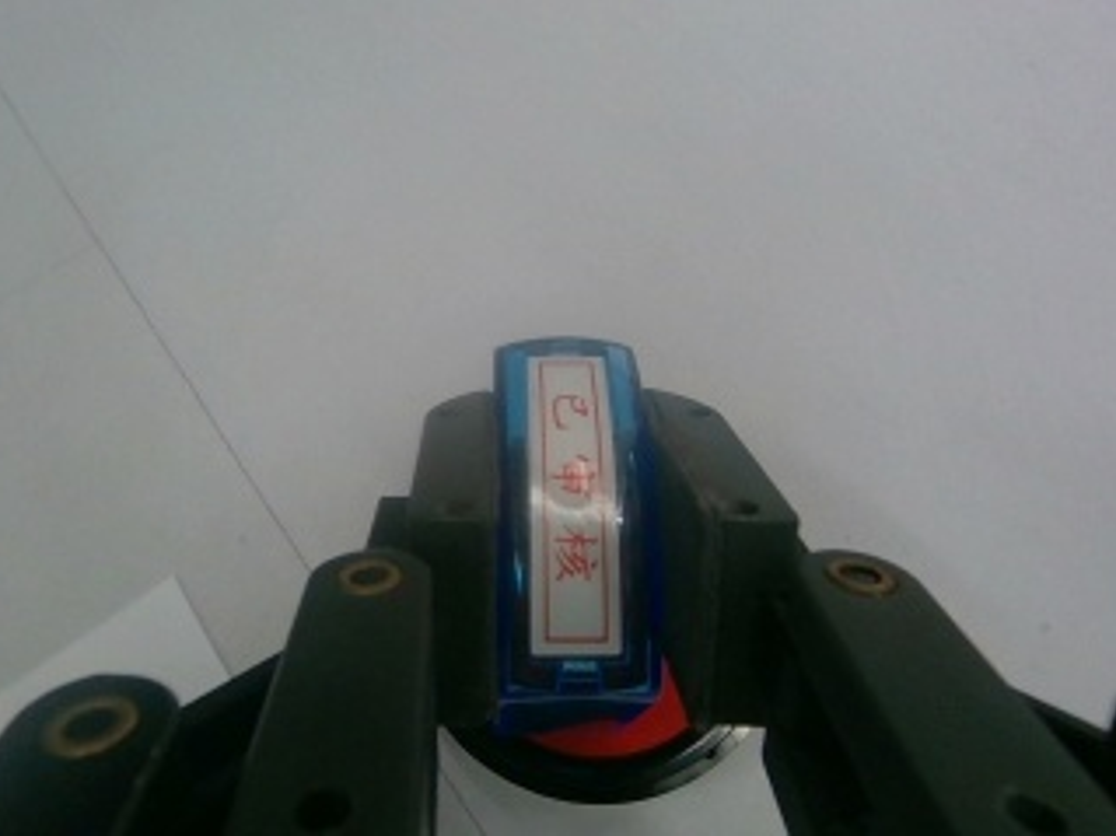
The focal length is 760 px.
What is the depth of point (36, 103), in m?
0.218
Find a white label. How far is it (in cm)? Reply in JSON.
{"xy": [568, 445], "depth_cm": 9.0}
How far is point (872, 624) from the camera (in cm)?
6.5
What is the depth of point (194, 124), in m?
0.211
